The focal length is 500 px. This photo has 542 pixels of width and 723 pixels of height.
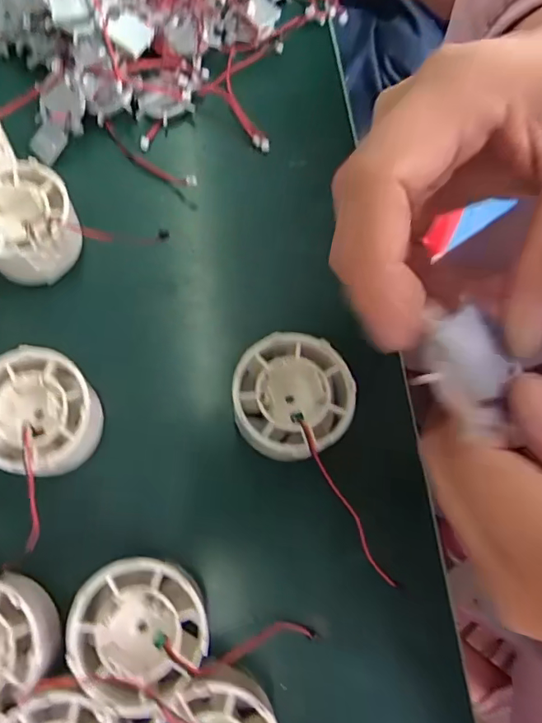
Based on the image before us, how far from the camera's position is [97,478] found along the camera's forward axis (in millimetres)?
278

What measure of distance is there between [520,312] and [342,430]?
96mm

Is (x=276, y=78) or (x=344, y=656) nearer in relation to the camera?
(x=344, y=656)

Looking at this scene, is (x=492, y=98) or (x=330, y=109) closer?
(x=492, y=98)

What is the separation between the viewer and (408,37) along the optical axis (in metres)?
0.513

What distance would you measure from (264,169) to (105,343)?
0.142m

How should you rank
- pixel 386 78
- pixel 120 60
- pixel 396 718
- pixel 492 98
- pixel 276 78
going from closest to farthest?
1. pixel 492 98
2. pixel 396 718
3. pixel 120 60
4. pixel 276 78
5. pixel 386 78

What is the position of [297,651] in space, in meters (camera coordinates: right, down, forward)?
(0.010, 0.127, 0.223)

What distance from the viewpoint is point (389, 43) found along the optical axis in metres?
0.515

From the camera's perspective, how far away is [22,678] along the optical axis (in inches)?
7.04

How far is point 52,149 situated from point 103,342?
0.115 meters

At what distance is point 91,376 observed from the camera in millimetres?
292

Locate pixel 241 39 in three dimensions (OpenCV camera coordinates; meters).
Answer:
(-0.021, -0.207, 0.326)

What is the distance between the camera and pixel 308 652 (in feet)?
0.732

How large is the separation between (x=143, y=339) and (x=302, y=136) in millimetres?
155

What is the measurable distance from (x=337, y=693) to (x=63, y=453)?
6.10 inches

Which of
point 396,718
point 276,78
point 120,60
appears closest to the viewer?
point 396,718

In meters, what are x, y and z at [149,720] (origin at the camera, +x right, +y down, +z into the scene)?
(-0.045, 0.131, 0.178)

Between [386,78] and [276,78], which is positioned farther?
[386,78]

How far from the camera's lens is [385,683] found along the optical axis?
222 mm

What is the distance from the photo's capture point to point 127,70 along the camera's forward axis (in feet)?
0.958

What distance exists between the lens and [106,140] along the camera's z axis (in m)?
0.291

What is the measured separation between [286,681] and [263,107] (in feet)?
1.016
